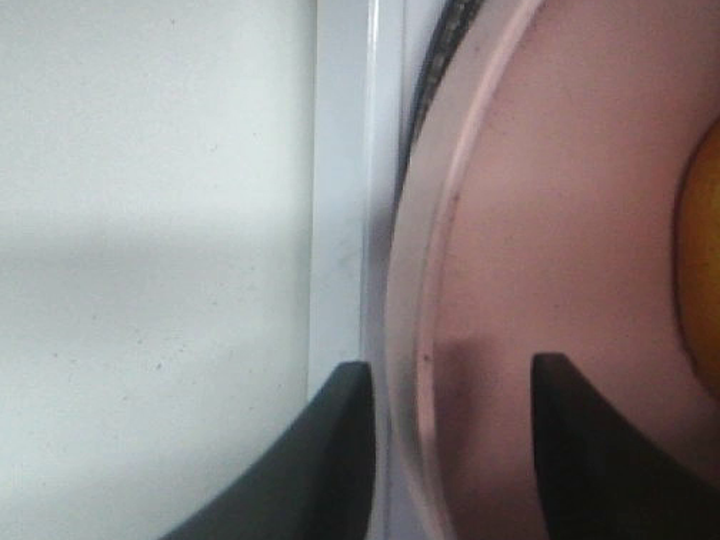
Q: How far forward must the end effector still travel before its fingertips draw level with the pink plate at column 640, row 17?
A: 0.075m
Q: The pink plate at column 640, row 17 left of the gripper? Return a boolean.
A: False
